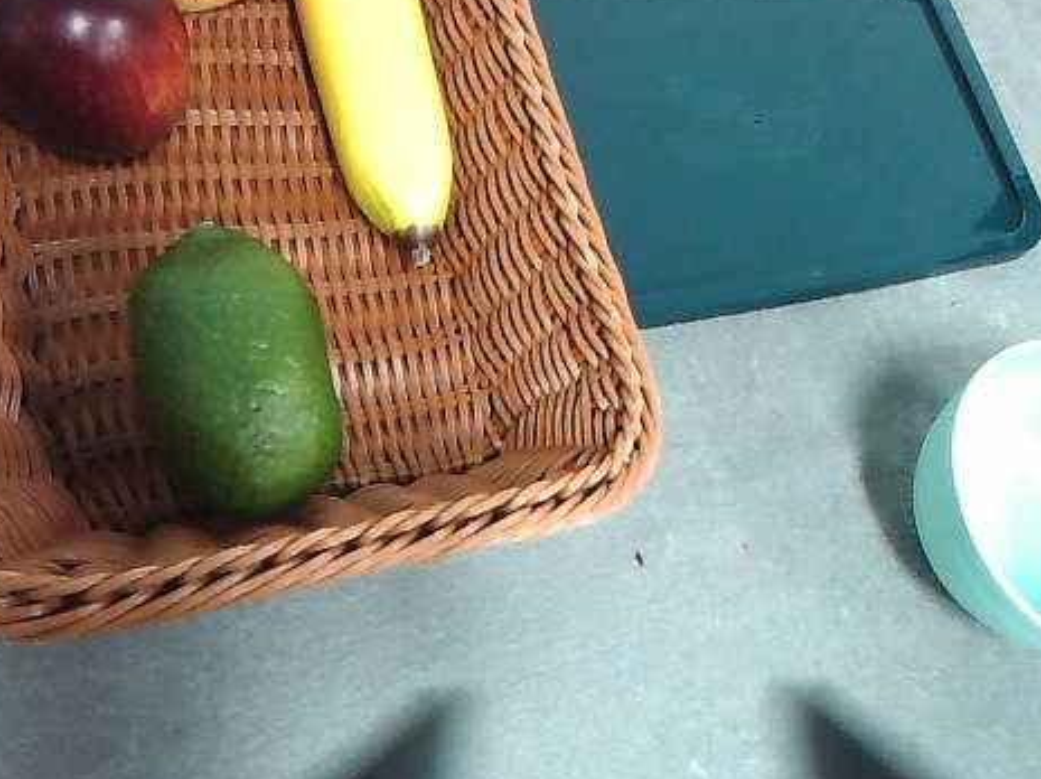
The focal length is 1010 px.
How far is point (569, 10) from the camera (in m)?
0.427
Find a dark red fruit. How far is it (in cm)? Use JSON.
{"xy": [72, 45], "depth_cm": 27.8}
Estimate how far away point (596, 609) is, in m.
0.346
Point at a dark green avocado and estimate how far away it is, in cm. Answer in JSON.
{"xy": [238, 370], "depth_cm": 27.1}
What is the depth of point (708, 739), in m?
0.346
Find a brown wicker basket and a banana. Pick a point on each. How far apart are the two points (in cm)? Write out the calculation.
Brown wicker basket: at (569, 410), depth ≈ 31.8 cm
Banana: at (370, 77), depth ≈ 32.8 cm
Difference in the image plane ≈ 12.6 cm
Depth difference = 32.8 - 31.8 = 1.0 cm
Distance = sqrt(difference in the image plane^2 + depth difference^2) = sqrt(12.6^2 + 1.0^2) = 12.6 cm
